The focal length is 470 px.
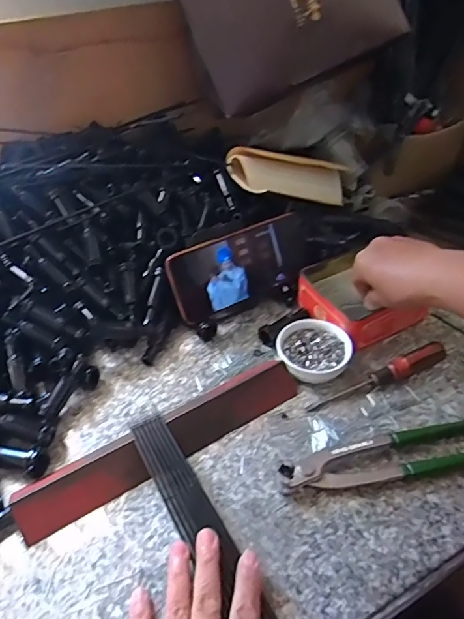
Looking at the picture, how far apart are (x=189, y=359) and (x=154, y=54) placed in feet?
1.329

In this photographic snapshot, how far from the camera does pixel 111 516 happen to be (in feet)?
1.259

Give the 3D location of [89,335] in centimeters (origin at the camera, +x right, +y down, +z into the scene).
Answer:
(-14.6, 2.7, 48.4)

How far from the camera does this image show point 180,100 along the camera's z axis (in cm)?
64.3

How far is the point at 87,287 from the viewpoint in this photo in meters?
0.523

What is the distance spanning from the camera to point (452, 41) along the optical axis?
31.67 inches

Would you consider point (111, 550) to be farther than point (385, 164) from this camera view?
No

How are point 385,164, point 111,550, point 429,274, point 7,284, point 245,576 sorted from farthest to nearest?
1. point 385,164
2. point 7,284
3. point 429,274
4. point 111,550
5. point 245,576

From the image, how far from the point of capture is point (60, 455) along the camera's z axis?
16.90 inches

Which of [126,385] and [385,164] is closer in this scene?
[126,385]

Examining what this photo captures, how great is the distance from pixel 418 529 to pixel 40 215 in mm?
502

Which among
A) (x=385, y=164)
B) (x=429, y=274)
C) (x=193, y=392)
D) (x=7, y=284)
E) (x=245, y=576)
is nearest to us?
(x=245, y=576)

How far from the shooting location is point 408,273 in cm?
42.1

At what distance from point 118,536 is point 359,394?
9.95 inches

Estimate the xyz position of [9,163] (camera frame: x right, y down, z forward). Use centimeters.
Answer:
(-27.6, -18.1, 57.5)

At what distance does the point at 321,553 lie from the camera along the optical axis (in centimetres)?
35.9

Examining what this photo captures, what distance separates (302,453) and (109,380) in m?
0.207

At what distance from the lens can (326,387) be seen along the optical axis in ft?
1.555

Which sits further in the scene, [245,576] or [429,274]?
[429,274]

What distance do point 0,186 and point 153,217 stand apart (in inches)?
7.34

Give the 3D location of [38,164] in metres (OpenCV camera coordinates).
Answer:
(-0.239, -0.180, 0.575)

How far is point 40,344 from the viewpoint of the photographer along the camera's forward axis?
47.5 cm

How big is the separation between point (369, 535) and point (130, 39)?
2.007ft
